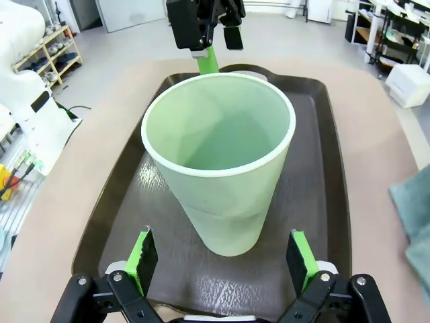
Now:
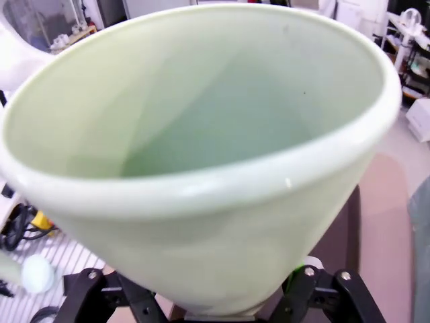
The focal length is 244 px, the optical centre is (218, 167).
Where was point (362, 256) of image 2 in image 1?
[344, 156]
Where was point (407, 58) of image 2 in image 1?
[381, 28]
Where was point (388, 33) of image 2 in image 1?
[360, 7]
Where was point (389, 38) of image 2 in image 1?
[362, 12]
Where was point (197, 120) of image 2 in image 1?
out of view
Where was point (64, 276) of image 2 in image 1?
[12, 237]
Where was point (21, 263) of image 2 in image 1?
out of view
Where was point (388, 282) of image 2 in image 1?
[387, 187]
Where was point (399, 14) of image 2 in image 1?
out of view
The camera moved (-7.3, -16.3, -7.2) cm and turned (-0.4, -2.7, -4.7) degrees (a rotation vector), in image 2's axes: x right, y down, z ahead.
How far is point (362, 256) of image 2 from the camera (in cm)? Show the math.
Match in image 1: (344, 156)
Lens distortion: too large to triangulate
Depth by eye ≈ 36.9 cm
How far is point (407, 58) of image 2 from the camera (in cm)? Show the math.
Match in image 1: (381, 28)
Lens distortion: too large to triangulate
Depth by eye ≈ 169.0 cm
